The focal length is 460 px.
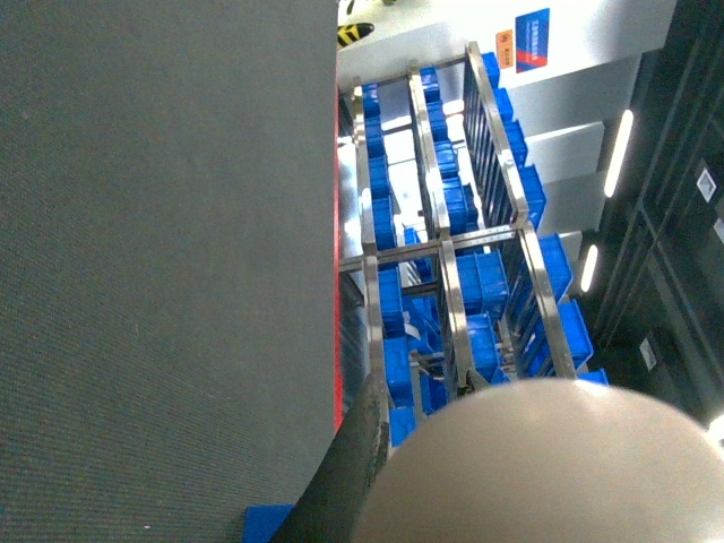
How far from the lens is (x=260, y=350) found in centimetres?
42.2

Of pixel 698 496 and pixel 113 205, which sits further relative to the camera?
pixel 113 205

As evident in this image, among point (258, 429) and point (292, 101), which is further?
point (292, 101)

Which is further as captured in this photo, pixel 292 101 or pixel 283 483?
pixel 292 101

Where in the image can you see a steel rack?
(454,249)

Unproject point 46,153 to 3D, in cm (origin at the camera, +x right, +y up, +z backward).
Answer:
(-17.0, 6.6, -23.3)

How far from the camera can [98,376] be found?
23.8 centimetres

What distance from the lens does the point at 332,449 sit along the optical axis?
0.278 feet

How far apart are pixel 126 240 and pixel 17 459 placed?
0.134m

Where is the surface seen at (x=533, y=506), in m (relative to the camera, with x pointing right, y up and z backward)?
(0.022, -0.032, -0.063)

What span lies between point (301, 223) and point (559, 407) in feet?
1.819

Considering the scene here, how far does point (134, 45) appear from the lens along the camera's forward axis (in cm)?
32.2

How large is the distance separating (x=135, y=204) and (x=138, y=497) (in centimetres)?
17.8

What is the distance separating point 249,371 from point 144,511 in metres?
0.152

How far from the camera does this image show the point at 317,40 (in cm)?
88.1

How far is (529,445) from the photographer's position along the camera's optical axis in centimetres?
7.2

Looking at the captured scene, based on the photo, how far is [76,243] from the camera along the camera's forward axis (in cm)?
24.0

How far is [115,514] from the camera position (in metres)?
0.232
